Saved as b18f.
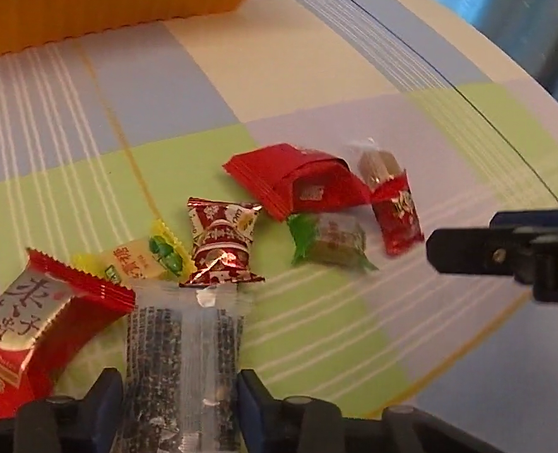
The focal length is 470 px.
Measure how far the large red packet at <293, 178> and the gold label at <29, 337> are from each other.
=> 133 mm
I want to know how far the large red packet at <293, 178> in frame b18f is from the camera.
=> 216 mm
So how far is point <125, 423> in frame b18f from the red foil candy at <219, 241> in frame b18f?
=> 87 mm
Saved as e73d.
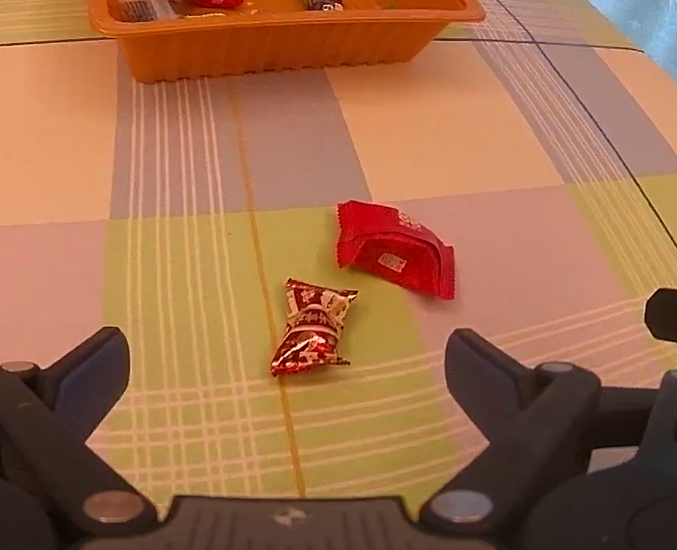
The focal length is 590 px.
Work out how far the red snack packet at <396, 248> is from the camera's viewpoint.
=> 292 mm
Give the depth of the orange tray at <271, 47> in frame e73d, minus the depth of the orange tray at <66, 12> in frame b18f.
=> 101 mm
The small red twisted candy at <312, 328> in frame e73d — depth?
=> 261 mm
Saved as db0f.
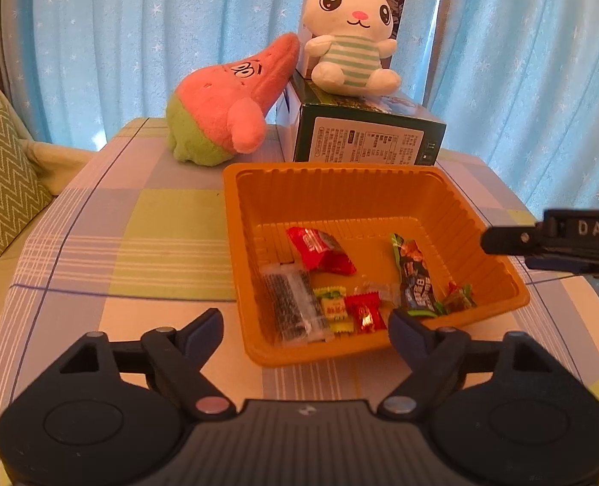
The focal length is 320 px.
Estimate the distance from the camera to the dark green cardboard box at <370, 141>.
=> 381 mm
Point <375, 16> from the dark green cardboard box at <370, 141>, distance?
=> 165 mm
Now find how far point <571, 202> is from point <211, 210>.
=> 968 mm
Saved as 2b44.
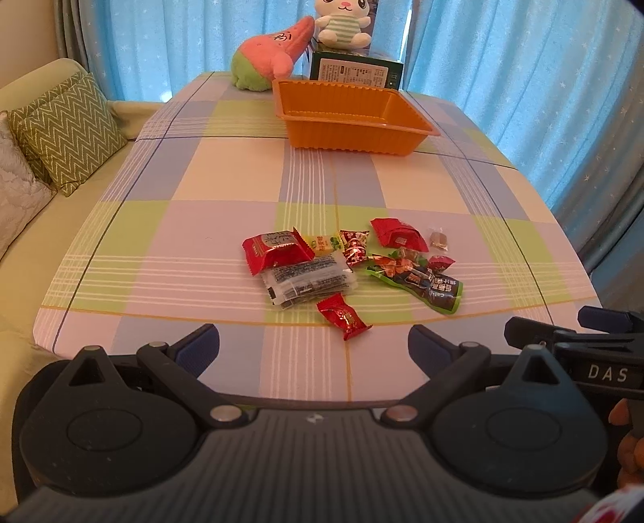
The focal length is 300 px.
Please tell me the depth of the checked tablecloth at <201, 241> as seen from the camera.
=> 325 mm
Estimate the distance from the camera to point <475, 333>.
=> 284 mm
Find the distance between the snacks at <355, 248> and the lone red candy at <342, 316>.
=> 89 mm
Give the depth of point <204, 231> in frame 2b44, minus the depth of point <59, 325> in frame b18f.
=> 196 mm
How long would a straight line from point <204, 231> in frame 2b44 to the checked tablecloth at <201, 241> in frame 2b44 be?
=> 15 mm
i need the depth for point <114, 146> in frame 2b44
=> 940 mm
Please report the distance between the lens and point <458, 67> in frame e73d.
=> 442 mm
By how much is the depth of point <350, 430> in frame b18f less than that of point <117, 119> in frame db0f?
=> 709 mm
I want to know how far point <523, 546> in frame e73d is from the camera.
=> 57 mm
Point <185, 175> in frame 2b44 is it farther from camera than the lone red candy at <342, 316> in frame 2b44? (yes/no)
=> Yes
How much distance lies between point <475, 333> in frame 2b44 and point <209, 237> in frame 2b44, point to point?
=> 316 mm
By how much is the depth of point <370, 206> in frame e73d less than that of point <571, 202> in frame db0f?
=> 378 mm
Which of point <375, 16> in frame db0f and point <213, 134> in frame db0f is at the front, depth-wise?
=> Point <375, 16> in frame db0f
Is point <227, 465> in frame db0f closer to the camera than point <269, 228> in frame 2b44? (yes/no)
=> Yes
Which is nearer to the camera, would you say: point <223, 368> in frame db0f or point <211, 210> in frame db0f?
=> Point <223, 368> in frame db0f
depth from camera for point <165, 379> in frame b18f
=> 139 mm
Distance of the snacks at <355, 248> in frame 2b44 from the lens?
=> 325 mm
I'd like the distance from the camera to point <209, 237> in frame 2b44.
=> 330 mm
